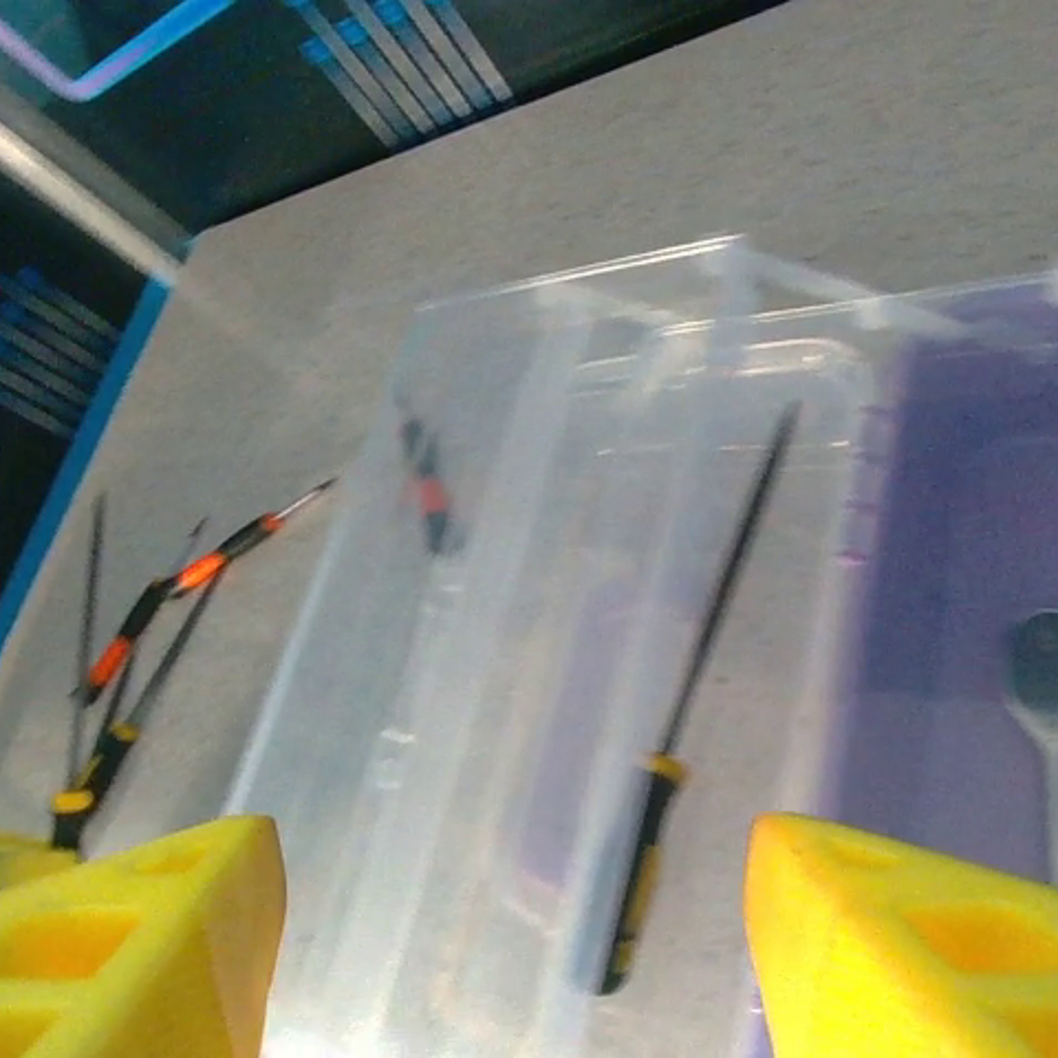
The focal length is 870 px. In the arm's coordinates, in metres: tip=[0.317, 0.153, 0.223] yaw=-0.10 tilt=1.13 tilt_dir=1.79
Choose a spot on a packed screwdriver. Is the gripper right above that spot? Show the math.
Packed screwdriver: pixel (640, 849)
Spot straight below the gripper: (931, 1000)
Offset right in the image ≈ -0.044 m
Offset up in the image ≈ 0.032 m
Image right, in the arm's axes = (cos(yaw), sin(yaw)) = (cos(-0.10), sin(-0.10)) = (0.995, -0.100)
Image up, in the arm's axes = (-sin(yaw), cos(yaw)) = (0.100, 0.995)
Move = offset right × image right + offset up × image up = -0.044 × (0.995, -0.100) + 0.032 × (0.100, 0.995) = (-0.041, 0.036) m
New position = tip + move = (0.317, 0.153) + (-0.041, 0.036) = (0.276, 0.189) m
Distance to move = √((-0.041)² + 0.036²) = 0.055 m
Lined up (within 0.02 m)? 0.055 ≥ 0.02, so no
